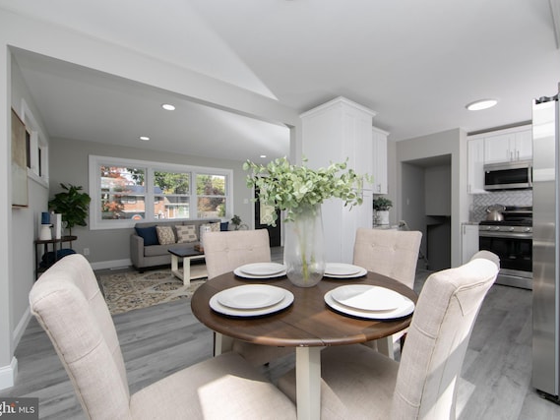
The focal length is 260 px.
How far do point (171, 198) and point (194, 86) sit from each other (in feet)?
13.2

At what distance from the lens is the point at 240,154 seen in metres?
6.23

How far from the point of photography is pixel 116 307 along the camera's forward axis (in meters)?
2.95

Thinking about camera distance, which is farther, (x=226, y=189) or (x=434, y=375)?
(x=226, y=189)

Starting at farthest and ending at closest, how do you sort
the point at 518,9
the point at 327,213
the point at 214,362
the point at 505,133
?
the point at 505,133
the point at 327,213
the point at 518,9
the point at 214,362

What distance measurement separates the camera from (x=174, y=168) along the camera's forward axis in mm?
6011

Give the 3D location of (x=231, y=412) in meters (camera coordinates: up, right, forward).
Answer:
(-0.65, -0.15, 0.83)

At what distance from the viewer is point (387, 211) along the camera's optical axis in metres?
4.05

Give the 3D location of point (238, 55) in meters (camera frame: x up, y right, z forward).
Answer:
(1.30, -0.34, 2.20)

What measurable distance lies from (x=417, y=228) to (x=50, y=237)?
588cm

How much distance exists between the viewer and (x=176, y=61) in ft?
7.56

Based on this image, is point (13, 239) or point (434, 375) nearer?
point (434, 375)

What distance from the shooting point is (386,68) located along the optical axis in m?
2.37

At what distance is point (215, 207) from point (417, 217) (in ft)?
15.3

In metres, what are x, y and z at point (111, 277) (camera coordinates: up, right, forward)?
(-1.09, -2.69, 4.24)

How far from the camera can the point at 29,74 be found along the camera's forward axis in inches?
104

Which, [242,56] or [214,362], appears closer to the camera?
[214,362]

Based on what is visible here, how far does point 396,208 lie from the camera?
465 cm

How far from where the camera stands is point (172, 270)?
171 inches

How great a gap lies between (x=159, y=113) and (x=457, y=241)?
4844 millimetres

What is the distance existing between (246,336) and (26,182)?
2.83 m

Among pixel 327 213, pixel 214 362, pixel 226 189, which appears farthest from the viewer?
pixel 226 189

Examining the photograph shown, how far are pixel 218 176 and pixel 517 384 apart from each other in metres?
6.32
